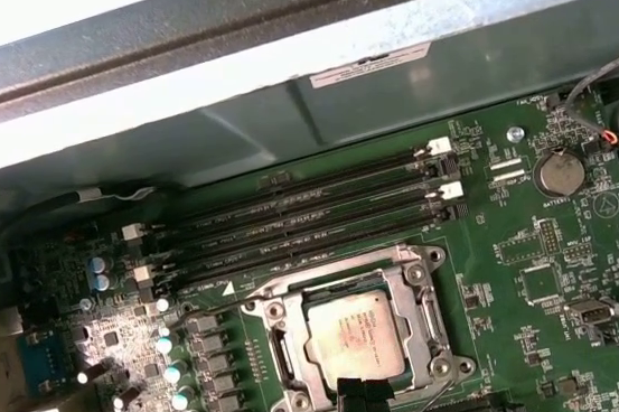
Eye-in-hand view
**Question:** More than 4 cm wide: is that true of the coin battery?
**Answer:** no

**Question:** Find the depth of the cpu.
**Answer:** 20.9 cm

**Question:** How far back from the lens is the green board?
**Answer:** 21.1 cm

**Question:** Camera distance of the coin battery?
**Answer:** 20.5 cm

